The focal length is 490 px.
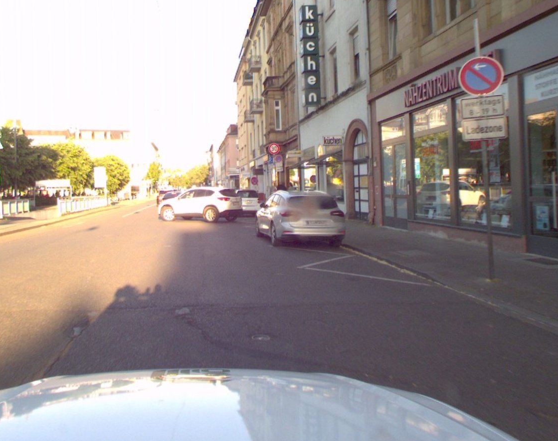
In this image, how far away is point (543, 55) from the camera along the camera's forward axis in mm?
9824

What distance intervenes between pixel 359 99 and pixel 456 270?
11.8 metres

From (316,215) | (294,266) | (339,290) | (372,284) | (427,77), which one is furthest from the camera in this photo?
(427,77)

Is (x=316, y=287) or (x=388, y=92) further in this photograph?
(x=388, y=92)

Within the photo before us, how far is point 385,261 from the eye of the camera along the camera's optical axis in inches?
423

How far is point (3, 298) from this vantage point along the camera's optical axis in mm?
6258

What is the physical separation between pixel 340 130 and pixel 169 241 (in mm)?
10993

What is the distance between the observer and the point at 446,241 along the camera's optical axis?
42.4 feet

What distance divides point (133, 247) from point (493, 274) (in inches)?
316

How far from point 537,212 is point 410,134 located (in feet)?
17.8

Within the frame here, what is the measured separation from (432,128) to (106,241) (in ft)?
31.9

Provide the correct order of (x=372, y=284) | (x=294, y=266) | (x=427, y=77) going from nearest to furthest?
(x=372, y=284), (x=294, y=266), (x=427, y=77)

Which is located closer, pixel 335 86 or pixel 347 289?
pixel 347 289

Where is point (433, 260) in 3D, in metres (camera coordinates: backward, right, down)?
(-10.14, 2.81, 0.71)

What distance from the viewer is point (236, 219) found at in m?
23.9

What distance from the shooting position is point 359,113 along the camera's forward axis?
1962 cm

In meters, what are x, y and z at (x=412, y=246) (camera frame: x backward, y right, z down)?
(-12.44, 2.99, 0.55)

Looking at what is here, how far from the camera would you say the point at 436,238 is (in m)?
13.7

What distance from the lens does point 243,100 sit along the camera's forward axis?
2416 inches

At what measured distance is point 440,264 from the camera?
9679 mm

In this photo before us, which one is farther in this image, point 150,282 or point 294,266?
point 294,266

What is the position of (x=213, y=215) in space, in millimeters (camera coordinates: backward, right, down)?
(-22570, -3200, -246)

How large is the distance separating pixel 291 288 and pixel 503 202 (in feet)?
22.1
